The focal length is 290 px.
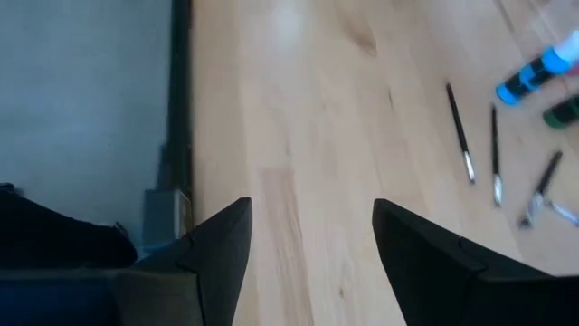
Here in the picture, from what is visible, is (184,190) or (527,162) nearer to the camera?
(184,190)

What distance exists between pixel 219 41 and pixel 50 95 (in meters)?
1.209

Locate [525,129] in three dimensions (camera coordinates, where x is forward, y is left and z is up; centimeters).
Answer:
(38.1, -31.0, 4.1)

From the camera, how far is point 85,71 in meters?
1.244

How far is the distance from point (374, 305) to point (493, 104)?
12.15 inches

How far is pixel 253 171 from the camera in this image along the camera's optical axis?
11.83 inches

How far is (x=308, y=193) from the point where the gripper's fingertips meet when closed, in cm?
19.2

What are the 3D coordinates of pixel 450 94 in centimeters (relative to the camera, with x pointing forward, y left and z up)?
(38.3, -21.4, 8.8)

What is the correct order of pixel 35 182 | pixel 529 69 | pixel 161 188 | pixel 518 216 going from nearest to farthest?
pixel 161 188, pixel 518 216, pixel 529 69, pixel 35 182

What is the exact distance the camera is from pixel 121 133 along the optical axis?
1.159 meters

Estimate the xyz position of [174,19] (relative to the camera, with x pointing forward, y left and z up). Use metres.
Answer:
(0.361, 0.140, 0.175)

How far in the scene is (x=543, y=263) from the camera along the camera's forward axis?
31.1cm

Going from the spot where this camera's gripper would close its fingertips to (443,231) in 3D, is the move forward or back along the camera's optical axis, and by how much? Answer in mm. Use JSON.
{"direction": "back", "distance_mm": 31}

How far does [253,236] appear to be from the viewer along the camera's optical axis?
276 millimetres

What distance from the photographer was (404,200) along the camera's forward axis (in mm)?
314

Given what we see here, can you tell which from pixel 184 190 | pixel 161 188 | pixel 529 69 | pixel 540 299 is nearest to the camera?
pixel 540 299

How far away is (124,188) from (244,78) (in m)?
0.939

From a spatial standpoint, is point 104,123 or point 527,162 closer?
point 527,162

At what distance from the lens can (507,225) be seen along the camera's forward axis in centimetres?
32.2

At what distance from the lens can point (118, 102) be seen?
120.9cm

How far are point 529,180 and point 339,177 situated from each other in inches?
9.40

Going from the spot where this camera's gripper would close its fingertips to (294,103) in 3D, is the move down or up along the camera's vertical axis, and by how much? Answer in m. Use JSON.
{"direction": "up", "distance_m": 0.085}

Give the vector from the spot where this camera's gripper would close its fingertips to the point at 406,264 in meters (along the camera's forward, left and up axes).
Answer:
(-0.027, -0.023, -0.010)

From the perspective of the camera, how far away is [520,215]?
329mm

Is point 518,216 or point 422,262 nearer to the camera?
point 422,262

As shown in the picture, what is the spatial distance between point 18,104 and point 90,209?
543 mm

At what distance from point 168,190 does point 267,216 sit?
98mm
